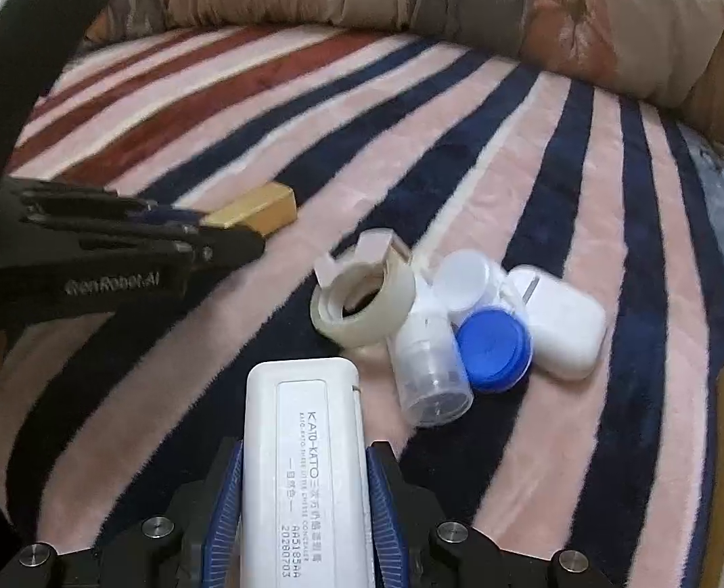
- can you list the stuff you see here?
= tape roll, clear-capped bottle, contact lens case, white rounded case, gold block, white printed case, grippers, striped blanket
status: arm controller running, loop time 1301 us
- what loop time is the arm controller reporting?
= the arm controller's loop time is 1301 us.
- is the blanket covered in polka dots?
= no, it has stripes
- What's the straight distance from the white case seen at [305, 494] over to the point at [132, 459] (millimetres)? Just the number.
= 73
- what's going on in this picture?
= a gripper holds a white case with printed text over a striped blanket with several small items on it, while another robot arm reaches in from the left near a gold block.
